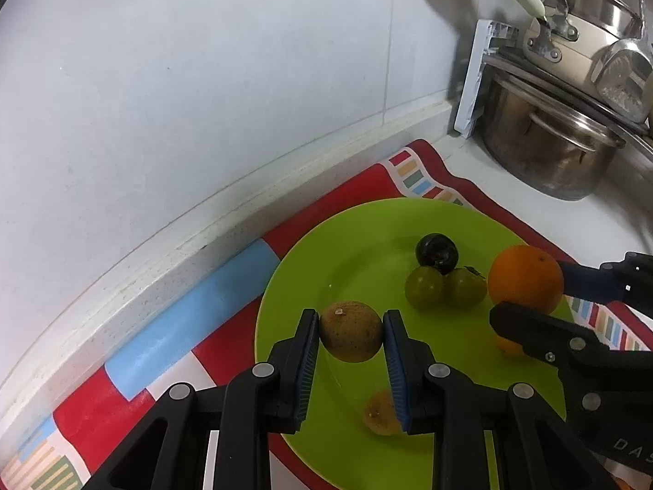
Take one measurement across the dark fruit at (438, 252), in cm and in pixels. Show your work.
Actual size ~ 3.0 cm
Endpoints: (417, 243), (457, 260)
Apparent size = sqrt((457 - 417)**2 + (260 - 243)**2) = 43 px
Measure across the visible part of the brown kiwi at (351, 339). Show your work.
Actual size ~ 2.5 cm
Endpoints: (351, 301), (351, 362)
Apparent size = 362 - 301 = 61 px
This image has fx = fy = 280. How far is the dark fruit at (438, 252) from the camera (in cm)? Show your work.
Distance = focal length * actual size / apparent size = 280 * 3.0 / 43 = 19.5 cm
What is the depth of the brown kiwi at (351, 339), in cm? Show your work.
Distance = focal length * actual size / apparent size = 280 * 2.5 / 61 = 11.5 cm
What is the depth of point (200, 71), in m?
0.113
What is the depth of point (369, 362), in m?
0.161
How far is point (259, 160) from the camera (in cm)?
18.3
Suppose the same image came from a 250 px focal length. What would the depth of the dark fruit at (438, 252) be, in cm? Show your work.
Distance = focal length * actual size / apparent size = 250 * 3.0 / 43 = 17.4 cm
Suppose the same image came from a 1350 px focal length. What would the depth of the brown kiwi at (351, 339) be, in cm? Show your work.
Distance = focal length * actual size / apparent size = 1350 * 2.5 / 61 = 55.3 cm
